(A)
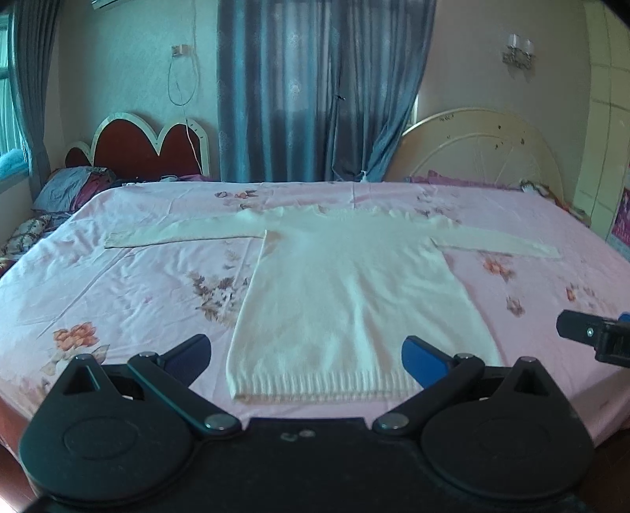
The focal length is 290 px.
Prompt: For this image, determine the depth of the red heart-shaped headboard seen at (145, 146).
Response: 179.0cm.

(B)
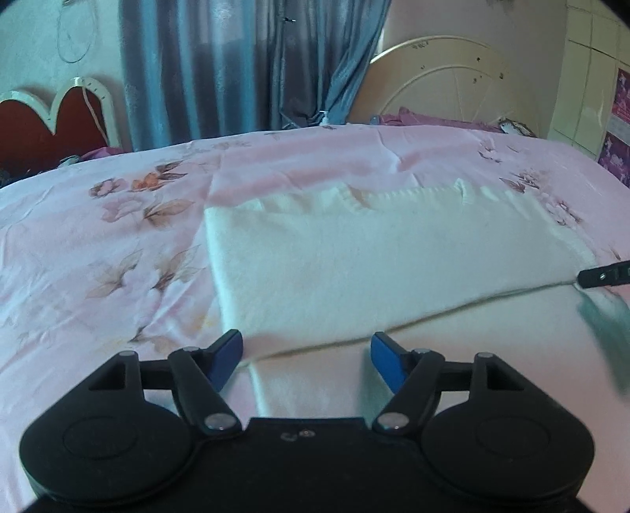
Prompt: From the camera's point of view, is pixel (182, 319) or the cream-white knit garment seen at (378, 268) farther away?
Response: The cream-white knit garment seen at (378, 268), by depth.

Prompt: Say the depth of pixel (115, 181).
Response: 29.5cm from the camera.

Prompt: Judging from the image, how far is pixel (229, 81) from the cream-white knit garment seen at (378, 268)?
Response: About 139.0cm.

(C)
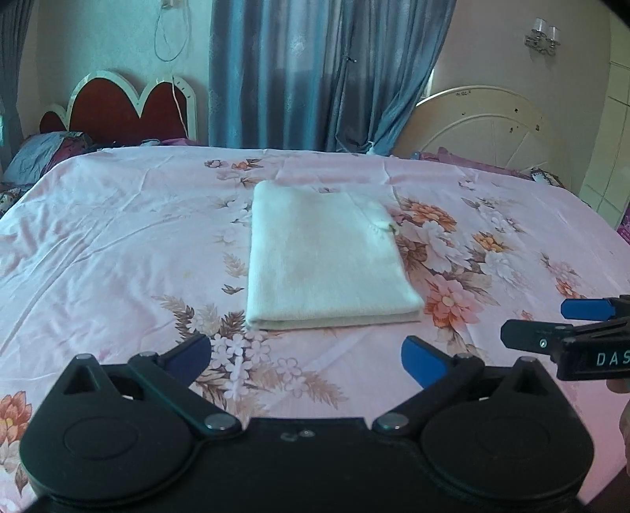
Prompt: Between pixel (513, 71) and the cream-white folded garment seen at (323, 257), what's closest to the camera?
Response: That's the cream-white folded garment seen at (323, 257).

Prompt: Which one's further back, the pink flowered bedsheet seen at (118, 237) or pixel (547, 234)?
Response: Pixel (547, 234) is further away.

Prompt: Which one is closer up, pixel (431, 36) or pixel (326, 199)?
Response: Pixel (326, 199) is closest.

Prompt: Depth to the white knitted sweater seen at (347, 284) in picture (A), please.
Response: Roughly 47.7cm from the viewpoint.

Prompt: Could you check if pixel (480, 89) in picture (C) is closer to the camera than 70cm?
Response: no

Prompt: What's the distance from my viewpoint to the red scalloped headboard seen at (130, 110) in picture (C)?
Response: The camera is 143.6cm from the red scalloped headboard seen at (130, 110) in picture (C).

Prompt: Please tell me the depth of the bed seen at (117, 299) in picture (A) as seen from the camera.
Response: That's 42.2cm.

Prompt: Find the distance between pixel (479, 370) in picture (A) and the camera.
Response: Roughly 8.2cm from the viewpoint.

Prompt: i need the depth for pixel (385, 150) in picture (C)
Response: Approximately 164.9cm.

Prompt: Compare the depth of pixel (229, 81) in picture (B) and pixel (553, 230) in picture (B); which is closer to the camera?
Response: The nearer one is pixel (553, 230) in picture (B).

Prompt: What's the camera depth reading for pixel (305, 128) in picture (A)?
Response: It's 178.0cm away.

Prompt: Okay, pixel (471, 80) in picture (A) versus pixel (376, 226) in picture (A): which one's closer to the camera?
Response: pixel (376, 226) in picture (A)

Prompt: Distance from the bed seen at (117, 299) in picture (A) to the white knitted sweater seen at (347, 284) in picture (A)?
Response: Roughly 39.2cm.

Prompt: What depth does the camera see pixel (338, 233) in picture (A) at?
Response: 63.1cm, roughly.

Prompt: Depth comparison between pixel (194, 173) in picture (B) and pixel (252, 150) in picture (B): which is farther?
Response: pixel (252, 150) in picture (B)

